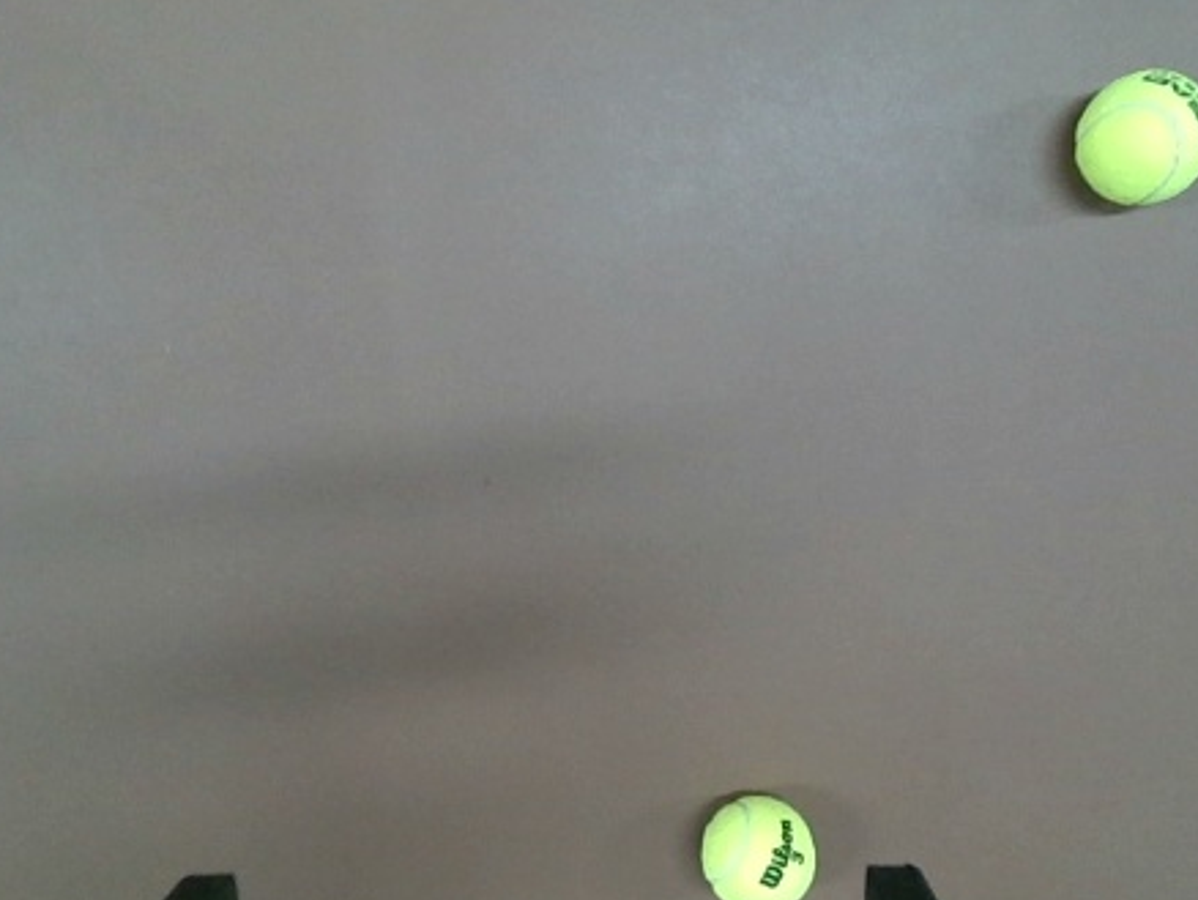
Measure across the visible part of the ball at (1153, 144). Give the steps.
True size ≈ 6.5 cm
Endpoints: (1100, 91), (1191, 182)
Size in pixels = √((1191 - 1100)² + (182 - 91)²) = 129 px
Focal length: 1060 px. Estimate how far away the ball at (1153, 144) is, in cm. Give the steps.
Depth = focal length × true size / size in pixels = 1060 × 6.5 / 129 = 53.4 cm
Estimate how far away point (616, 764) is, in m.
0.658
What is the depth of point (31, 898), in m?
0.680
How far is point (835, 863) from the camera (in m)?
0.673
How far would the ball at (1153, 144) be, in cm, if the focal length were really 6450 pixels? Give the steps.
Depth = focal length × true size / size in pixels = 6450 × 6.5 / 129 = 325.0 cm
